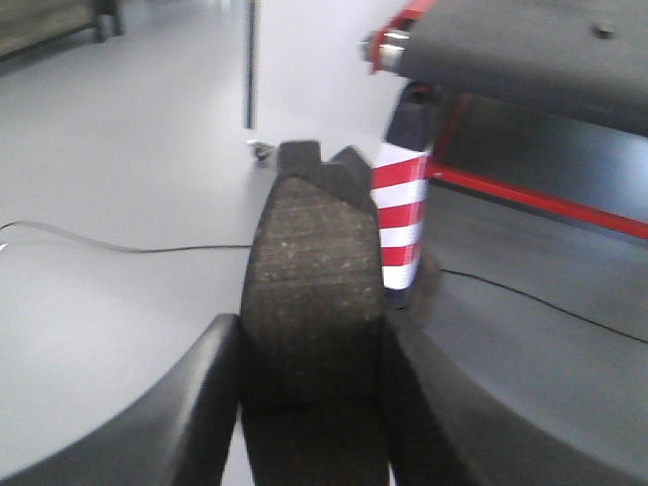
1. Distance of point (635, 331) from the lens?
1.487 meters.
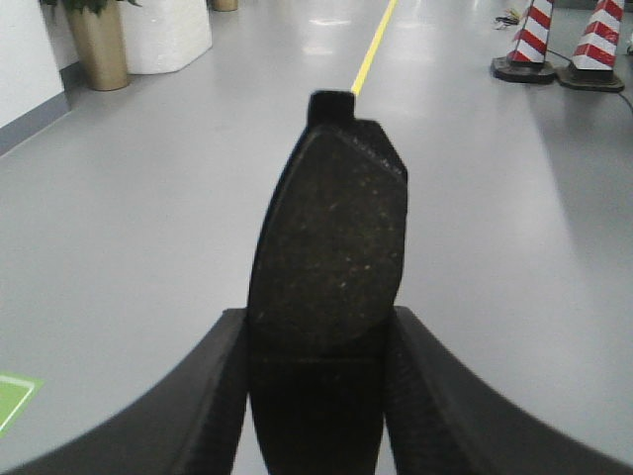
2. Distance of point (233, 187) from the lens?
2.086 meters.
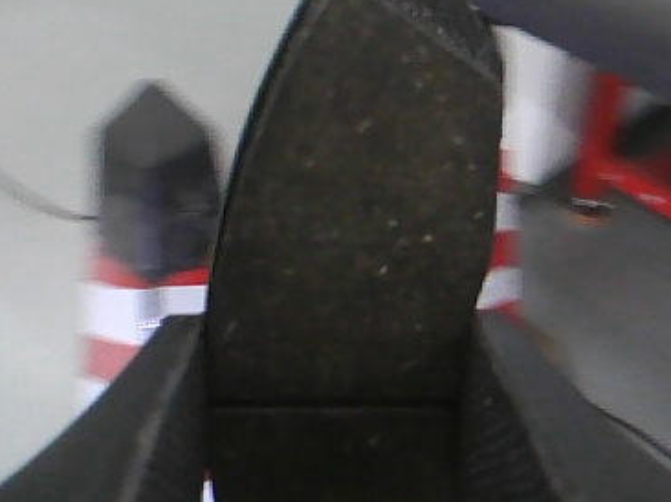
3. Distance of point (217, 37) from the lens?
2.229 meters.
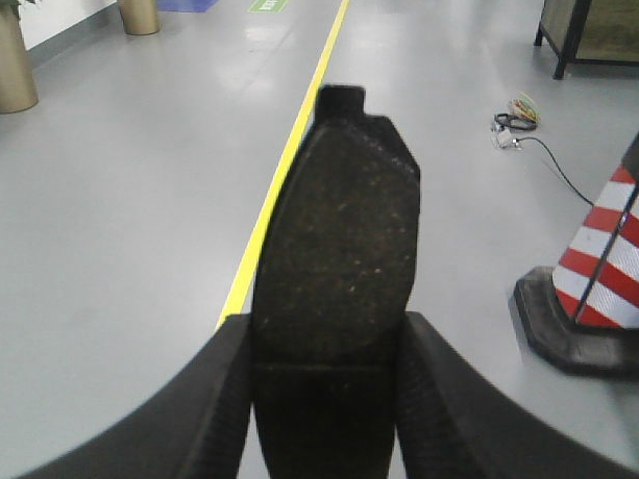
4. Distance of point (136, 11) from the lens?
3.492 meters.
